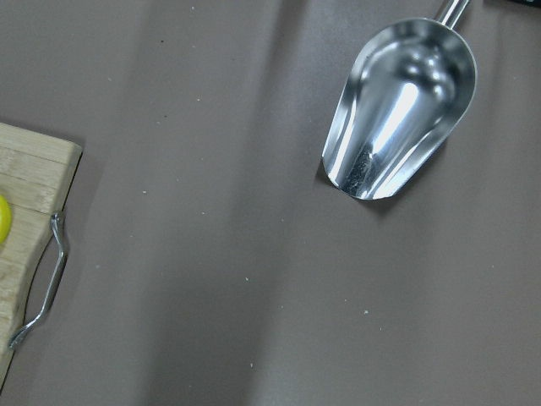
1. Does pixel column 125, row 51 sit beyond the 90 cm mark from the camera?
No.
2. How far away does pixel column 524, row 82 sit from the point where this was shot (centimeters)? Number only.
35.0
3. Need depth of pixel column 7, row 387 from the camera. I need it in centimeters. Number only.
32.6
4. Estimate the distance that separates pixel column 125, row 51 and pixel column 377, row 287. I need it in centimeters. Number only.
31.3
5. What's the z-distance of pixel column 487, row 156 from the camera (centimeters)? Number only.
34.2
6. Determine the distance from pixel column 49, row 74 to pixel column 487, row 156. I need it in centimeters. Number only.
40.5
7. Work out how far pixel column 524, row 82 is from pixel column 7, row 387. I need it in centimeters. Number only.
52.2
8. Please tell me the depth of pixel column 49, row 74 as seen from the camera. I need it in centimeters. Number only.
36.5
